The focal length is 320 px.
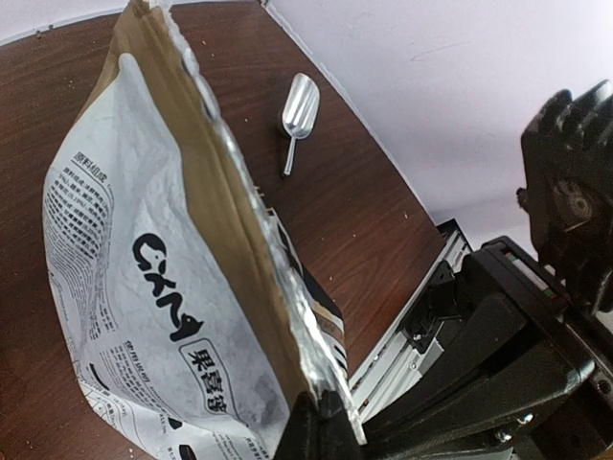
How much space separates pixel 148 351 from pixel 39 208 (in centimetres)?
28.4

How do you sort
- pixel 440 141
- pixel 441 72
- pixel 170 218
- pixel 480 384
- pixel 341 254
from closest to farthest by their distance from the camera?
pixel 480 384
pixel 170 218
pixel 341 254
pixel 441 72
pixel 440 141

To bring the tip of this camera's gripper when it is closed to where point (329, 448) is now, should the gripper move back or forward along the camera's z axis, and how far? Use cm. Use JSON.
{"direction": "back", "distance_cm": 2.9}

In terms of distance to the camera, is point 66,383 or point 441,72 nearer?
point 66,383

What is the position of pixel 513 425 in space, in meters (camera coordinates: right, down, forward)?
(0.069, 0.064, 0.085)

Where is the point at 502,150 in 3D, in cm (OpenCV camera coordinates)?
(35.5, -16.9, 52.9)

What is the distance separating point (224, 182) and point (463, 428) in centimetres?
10.3

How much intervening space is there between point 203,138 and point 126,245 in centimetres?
5.9

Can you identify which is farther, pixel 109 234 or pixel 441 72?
pixel 441 72

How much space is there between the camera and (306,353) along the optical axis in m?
0.082

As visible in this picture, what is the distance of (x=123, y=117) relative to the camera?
10.9 cm

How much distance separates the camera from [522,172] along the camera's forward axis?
521 millimetres

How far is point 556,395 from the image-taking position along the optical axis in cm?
7.2

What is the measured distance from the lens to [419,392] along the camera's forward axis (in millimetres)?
94

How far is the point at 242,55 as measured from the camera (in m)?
0.509

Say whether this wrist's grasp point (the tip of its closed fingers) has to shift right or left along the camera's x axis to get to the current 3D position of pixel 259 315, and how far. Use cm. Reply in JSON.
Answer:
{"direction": "left", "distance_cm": 1.9}

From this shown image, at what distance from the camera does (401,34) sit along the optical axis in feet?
1.735

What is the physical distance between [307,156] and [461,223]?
1.243ft

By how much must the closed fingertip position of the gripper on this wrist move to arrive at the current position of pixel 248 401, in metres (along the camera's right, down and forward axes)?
(-0.028, 0.011, 0.023)

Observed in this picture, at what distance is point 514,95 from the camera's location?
462 millimetres

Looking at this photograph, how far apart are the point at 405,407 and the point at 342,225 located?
0.408 metres

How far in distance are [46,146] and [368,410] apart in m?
0.543

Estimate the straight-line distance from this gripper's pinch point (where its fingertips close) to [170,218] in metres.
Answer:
0.081

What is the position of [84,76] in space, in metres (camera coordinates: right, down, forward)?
(-0.324, -0.230, 0.335)

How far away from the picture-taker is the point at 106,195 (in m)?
0.118

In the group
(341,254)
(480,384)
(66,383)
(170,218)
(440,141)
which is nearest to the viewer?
(480,384)

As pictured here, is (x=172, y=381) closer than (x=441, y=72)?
Yes
